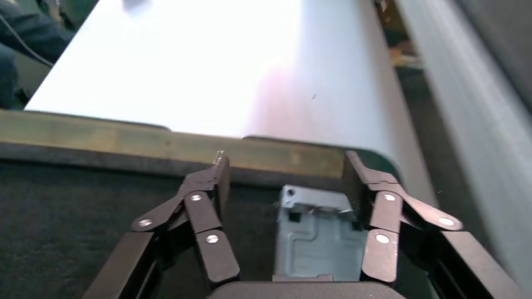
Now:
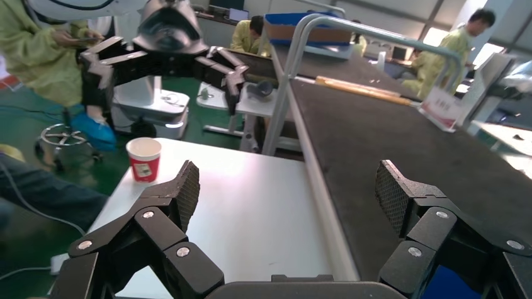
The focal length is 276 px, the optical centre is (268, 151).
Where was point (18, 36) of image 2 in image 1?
out of view
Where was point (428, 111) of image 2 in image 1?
out of view
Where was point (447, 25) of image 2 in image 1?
out of view
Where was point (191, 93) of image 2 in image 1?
out of view
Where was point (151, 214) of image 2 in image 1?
on the gripper
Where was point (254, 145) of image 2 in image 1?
out of view
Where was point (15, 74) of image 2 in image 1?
out of view
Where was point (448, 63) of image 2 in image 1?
out of view
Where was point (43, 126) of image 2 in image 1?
out of view
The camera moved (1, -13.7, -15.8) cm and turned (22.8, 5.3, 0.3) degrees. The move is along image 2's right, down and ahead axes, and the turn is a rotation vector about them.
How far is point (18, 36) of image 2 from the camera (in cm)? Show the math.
Match in image 1: out of view, so can't triangulate
Depth ≈ 134.5 cm
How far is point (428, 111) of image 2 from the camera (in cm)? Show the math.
Match in image 1: out of view, so can't triangulate
Depth ≈ 105.4 cm
